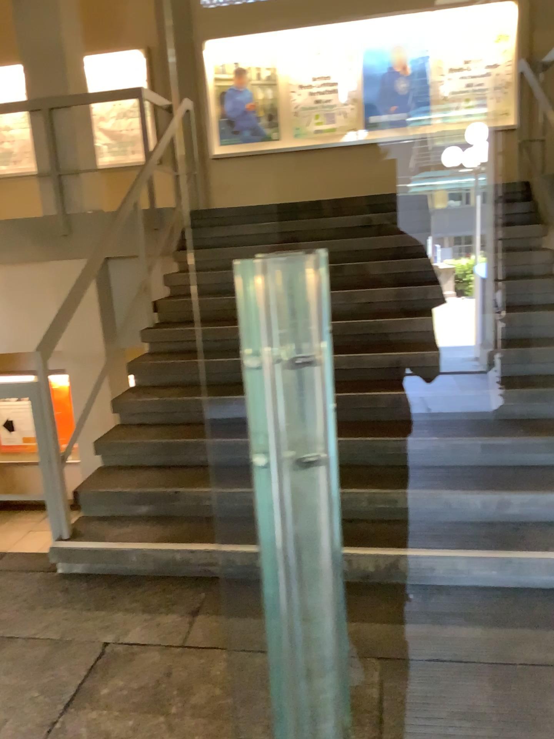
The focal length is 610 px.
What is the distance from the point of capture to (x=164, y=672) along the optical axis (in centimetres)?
225

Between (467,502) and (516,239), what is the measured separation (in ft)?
7.78

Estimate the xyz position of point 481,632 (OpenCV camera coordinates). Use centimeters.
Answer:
(79, 104, 236)

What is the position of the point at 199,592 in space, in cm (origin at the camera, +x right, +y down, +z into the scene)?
(-35, 104, 276)

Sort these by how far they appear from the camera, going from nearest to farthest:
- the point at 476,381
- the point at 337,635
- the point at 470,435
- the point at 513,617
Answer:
1. the point at 337,635
2. the point at 513,617
3. the point at 470,435
4. the point at 476,381

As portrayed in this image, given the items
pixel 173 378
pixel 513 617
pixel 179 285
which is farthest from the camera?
pixel 179 285

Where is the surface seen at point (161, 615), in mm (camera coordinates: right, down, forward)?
(-486, 1079, 2605)

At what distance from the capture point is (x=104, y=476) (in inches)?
131

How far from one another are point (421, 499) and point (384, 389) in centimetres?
141

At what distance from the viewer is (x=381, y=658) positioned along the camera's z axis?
88.0 inches

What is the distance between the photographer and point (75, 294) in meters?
3.14

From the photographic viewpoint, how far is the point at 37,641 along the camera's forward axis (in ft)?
8.14

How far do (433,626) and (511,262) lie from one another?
2.72 metres

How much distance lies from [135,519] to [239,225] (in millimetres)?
2627

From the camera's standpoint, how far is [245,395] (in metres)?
1.21

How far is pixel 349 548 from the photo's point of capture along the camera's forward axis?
9.04 feet

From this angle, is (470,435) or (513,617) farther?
(470,435)

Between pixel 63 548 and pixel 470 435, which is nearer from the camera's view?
pixel 63 548

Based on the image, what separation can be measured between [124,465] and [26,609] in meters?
0.93

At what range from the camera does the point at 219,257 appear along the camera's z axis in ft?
15.3

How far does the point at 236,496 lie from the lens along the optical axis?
3.02m

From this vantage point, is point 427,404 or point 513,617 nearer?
point 513,617

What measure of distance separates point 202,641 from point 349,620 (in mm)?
585
